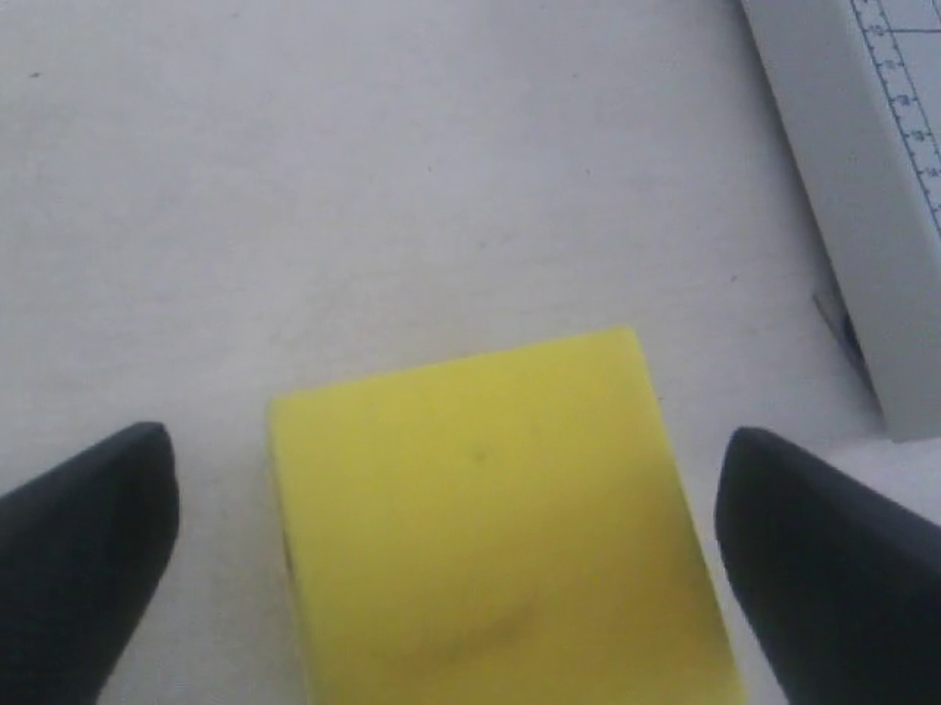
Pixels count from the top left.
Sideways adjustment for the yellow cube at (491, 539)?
0.5 cm right

